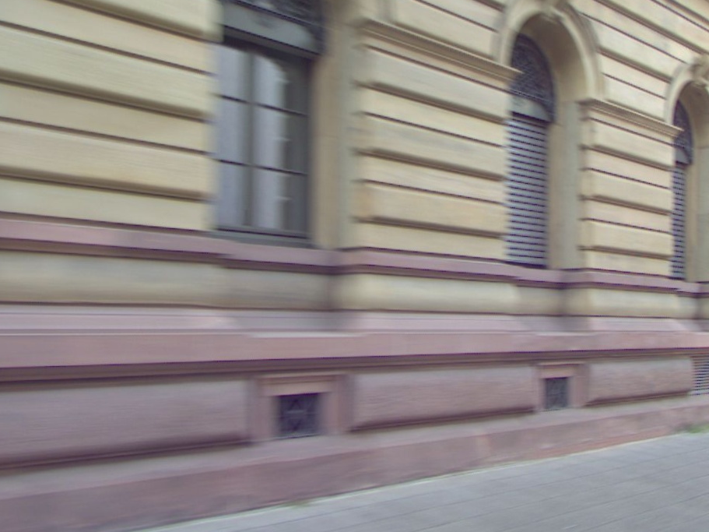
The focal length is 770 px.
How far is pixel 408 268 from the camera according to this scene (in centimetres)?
664

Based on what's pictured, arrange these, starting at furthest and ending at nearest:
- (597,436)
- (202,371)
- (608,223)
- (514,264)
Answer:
(608,223), (597,436), (514,264), (202,371)

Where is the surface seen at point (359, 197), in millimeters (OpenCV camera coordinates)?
(51, -539, 6427)

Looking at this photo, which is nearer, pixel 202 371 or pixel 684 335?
pixel 202 371

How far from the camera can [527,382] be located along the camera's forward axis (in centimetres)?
734

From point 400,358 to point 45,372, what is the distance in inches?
114

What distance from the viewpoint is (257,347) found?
540cm

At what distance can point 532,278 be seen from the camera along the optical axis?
8.31m

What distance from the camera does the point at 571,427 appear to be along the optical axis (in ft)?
25.3

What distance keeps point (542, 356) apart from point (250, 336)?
3.55 metres

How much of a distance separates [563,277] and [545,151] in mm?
1387

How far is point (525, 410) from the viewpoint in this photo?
747cm

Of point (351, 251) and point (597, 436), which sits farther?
point (597, 436)

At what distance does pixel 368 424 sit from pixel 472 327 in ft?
4.53

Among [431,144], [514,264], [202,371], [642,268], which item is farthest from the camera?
[642,268]

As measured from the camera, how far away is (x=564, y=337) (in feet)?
25.3

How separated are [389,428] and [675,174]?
260 inches

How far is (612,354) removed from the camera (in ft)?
28.1

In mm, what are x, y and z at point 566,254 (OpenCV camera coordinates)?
(2405, -123, 8733)

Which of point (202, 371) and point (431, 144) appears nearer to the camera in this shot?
point (202, 371)

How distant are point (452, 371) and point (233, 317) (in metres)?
2.04

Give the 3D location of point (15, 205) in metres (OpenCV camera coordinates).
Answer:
(-2.00, -0.34, 4.65)

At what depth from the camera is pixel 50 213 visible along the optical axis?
4815 mm
